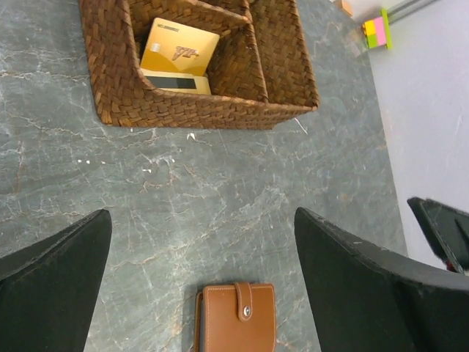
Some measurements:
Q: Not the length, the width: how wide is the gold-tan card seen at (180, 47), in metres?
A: Roughly 0.049 m.
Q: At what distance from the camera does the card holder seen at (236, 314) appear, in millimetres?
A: That's 323 mm.
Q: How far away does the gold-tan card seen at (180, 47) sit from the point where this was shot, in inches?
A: It's about 13.0 in away.
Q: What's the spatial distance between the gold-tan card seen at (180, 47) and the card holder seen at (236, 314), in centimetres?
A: Roughly 28.2 cm.
